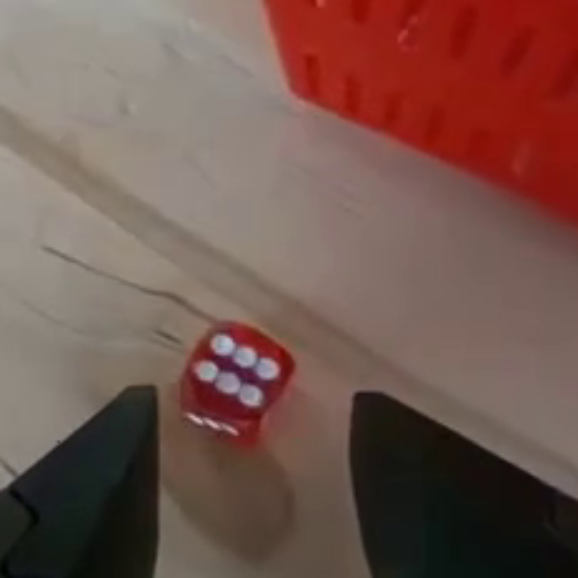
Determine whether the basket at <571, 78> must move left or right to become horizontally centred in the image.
left
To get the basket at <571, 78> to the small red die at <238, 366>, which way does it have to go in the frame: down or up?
down
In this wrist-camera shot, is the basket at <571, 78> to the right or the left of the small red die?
right
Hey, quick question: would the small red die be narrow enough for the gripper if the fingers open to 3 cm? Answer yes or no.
yes
